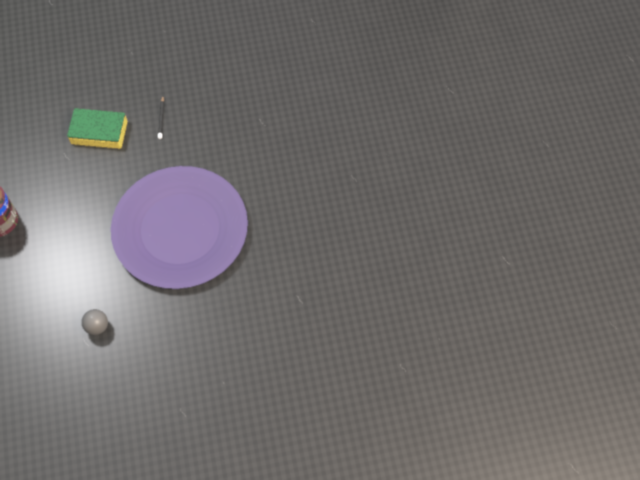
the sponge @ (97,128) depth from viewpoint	5.4 ft
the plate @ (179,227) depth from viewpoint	5.2 ft
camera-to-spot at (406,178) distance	5.3 ft
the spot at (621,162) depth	5.4 ft
